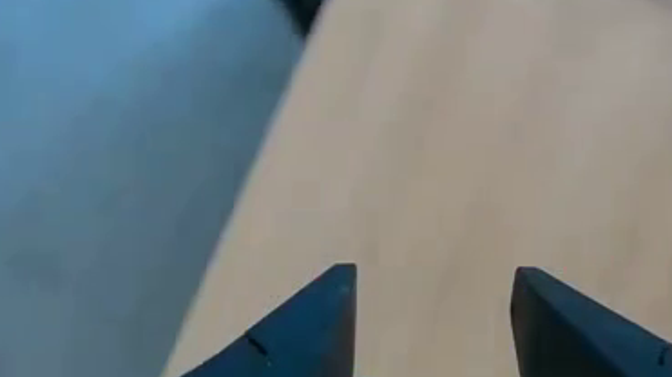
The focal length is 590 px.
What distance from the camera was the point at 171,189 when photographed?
4.590ft

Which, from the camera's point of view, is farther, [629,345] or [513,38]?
[513,38]

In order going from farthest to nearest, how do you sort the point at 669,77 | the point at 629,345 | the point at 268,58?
the point at 268,58 > the point at 669,77 > the point at 629,345

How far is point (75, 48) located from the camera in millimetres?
1498

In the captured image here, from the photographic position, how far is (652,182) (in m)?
0.25

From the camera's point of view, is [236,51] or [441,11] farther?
[236,51]

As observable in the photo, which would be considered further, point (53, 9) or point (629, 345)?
point (53, 9)

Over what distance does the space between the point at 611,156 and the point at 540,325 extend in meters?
0.19

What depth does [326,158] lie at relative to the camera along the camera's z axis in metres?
0.28

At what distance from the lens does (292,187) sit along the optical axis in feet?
0.94

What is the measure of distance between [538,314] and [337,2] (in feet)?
0.76

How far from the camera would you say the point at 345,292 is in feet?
0.30

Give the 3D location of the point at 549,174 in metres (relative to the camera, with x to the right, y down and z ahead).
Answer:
(0.097, -0.006, 0.258)

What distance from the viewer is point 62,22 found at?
1.51 meters

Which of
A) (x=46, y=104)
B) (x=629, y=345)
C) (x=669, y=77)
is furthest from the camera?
(x=46, y=104)

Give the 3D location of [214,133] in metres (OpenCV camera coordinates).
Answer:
(-0.276, -0.127, 1.383)

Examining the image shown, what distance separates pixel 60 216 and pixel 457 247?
1.40 metres

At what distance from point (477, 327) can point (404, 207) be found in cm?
6.4

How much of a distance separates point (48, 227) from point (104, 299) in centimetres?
23.2

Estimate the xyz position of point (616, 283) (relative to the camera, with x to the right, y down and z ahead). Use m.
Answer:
(0.124, 0.042, 0.247)

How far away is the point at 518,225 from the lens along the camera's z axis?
10.22 inches

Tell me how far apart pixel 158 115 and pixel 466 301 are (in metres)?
1.27

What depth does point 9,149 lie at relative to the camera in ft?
4.98
